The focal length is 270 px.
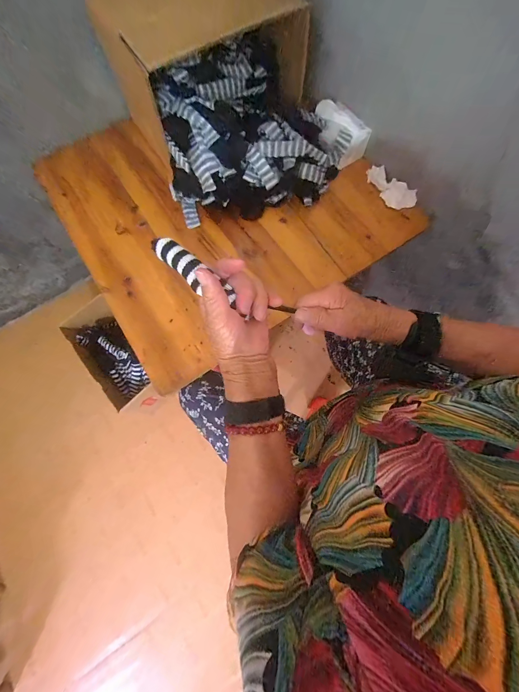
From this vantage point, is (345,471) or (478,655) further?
(345,471)

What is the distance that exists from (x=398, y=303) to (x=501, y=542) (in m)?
0.73

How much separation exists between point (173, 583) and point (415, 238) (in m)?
1.20

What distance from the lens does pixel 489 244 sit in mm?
587

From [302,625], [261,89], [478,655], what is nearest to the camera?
[478,655]

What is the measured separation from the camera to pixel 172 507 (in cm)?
90.5

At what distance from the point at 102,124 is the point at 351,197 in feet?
2.23

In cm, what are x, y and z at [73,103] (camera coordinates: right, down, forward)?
(-46.4, -60.5, 68.1)

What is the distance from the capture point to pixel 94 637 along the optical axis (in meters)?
0.81

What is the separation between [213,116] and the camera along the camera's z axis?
1.889ft

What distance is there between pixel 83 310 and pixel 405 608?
1.01 metres

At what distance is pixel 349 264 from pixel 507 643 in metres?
0.63

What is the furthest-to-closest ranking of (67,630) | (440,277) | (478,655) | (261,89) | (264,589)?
(67,630)
(440,277)
(261,89)
(264,589)
(478,655)

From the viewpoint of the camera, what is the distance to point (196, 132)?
0.58 metres

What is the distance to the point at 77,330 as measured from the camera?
852mm

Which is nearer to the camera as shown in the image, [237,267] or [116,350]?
[237,267]

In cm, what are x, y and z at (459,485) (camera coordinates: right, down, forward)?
(12.0, 8.3, 16.3)

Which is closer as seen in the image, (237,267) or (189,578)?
(237,267)

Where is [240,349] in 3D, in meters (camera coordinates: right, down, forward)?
(-0.020, 0.004, 0.290)

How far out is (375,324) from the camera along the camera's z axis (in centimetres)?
32.3

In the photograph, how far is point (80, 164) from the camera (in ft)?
2.32

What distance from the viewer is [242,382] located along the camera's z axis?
0.933 ft

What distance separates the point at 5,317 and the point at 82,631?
1.06 m
